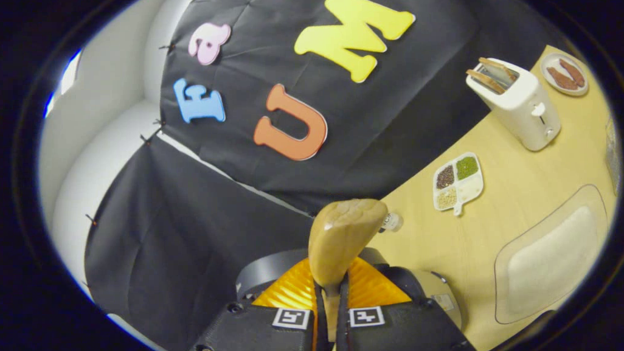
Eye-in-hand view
Which one is less deep in the scene, point column 402, row 295 or point column 394, row 57?
=> Point column 402, row 295.
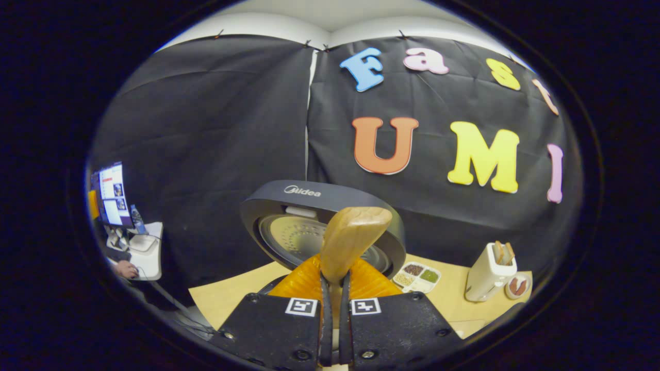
Which one is less deep in the scene, point column 450, row 163 or point column 274, row 239?
=> Point column 274, row 239.
